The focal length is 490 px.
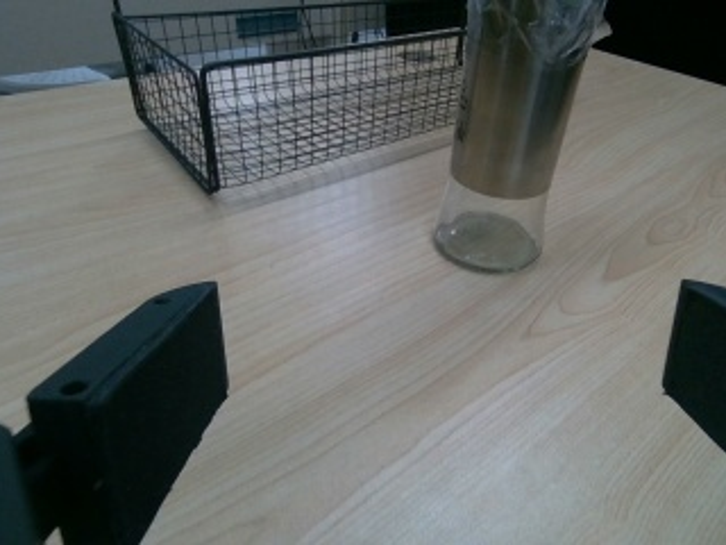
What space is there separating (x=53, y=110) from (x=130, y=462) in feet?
1.490

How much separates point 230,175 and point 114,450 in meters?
0.300

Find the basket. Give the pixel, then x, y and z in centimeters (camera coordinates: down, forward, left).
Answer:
(284,96), at (-16.4, 46.3, 7.2)

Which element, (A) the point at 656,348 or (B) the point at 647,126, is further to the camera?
(B) the point at 647,126

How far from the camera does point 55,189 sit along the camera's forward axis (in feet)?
1.062

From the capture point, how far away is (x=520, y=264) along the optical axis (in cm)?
27.1

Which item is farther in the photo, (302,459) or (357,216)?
(357,216)

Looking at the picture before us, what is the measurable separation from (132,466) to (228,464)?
12.4cm

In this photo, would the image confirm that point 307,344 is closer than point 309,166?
Yes

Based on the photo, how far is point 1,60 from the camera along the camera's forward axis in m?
1.281

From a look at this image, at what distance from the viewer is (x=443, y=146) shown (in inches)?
15.64

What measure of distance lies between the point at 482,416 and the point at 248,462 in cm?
9.3

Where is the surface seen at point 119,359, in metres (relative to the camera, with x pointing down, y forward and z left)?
(0.012, 0.068, 0.033)

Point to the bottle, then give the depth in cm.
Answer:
(504, 137), 22.5 cm

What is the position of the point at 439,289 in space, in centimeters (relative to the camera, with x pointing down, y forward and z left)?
(0.9, 25.9, -4.1)

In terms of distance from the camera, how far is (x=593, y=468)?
18.1cm

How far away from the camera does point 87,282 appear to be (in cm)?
25.5

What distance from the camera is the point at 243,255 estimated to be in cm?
27.7

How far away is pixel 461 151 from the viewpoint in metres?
0.245
